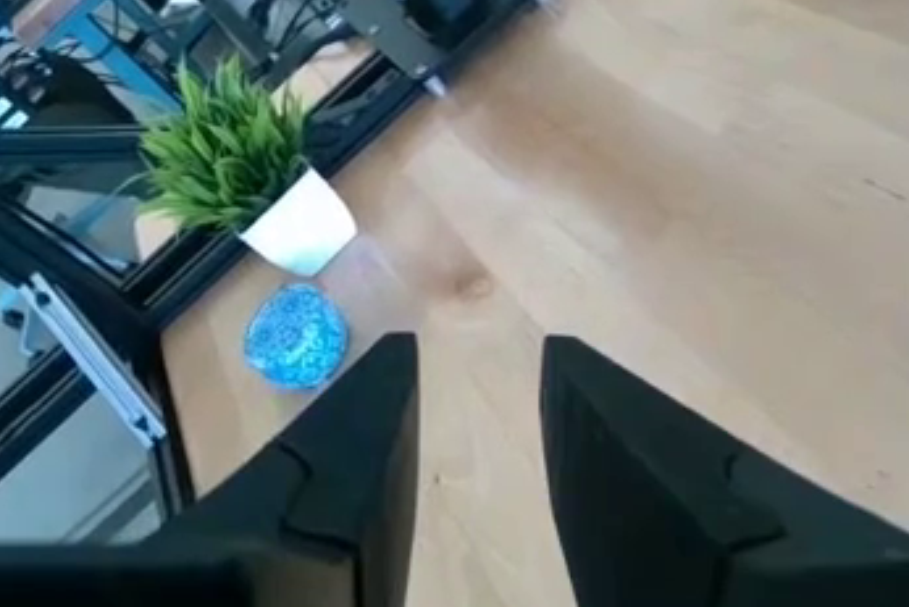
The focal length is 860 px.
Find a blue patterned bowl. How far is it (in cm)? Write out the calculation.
Location: (298, 332)
Endpoints: (262, 375), (332, 304)
Size in pixels = √((332 − 262)² + (375 − 304)²) = 100 px
True size ≈ 6.0 cm
Depth = focal length × true size / size in pixels = 860 × 6.0 / 100 = 51.6 cm
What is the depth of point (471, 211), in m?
0.554
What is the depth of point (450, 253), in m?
0.541
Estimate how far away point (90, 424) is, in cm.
65.1
